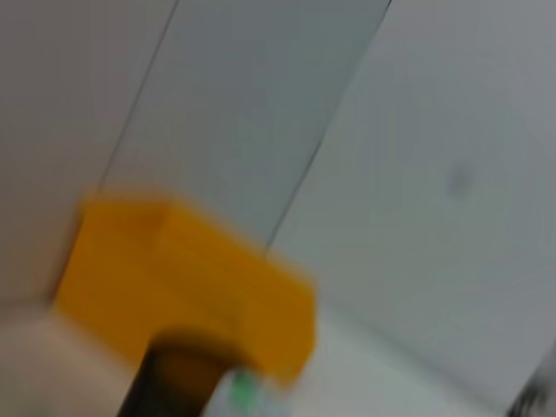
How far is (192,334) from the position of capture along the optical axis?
0.543 m

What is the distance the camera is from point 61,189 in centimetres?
54.1

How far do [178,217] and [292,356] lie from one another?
193 millimetres

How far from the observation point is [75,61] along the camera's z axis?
49.0cm

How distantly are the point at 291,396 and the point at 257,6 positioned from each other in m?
0.416

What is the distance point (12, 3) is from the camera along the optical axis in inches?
16.75

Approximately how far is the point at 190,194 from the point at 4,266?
0.757ft

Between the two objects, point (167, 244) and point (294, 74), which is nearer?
point (167, 244)

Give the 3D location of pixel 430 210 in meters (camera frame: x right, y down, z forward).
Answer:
(0.204, 0.002, 0.868)

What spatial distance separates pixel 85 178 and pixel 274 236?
0.433 m

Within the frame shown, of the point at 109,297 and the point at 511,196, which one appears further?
the point at 511,196

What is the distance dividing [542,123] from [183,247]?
0.470m

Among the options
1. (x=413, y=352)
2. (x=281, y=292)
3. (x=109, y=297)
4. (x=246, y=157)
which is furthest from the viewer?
(x=413, y=352)

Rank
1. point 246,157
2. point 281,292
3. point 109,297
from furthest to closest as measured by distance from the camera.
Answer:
point 246,157 > point 281,292 > point 109,297

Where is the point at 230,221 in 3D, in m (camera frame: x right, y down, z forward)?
(-0.060, 0.017, 0.821)

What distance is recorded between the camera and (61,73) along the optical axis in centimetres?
48.5

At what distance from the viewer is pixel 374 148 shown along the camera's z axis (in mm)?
897

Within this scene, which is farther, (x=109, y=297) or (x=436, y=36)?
(x=436, y=36)

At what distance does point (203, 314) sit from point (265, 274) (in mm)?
158

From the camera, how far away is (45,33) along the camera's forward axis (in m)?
0.457

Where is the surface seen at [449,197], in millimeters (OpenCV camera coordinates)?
(227, -15, 858)

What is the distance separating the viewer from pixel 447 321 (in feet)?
2.823

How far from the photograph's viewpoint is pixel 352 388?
0.821 m
